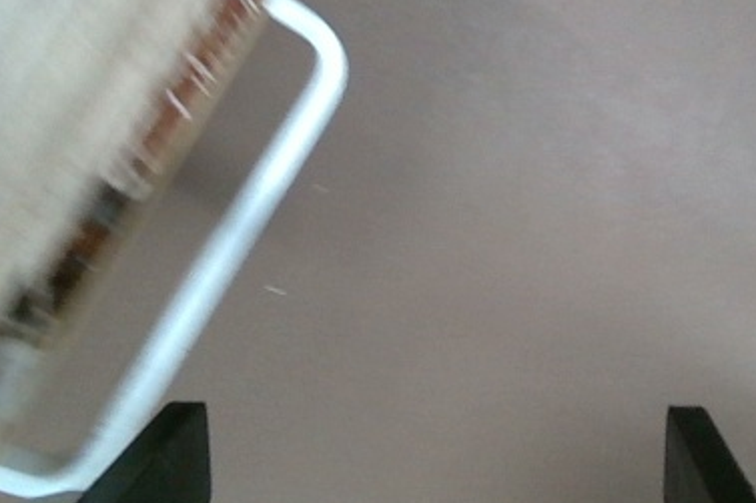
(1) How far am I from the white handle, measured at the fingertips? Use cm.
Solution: ~30.1 centimeters.
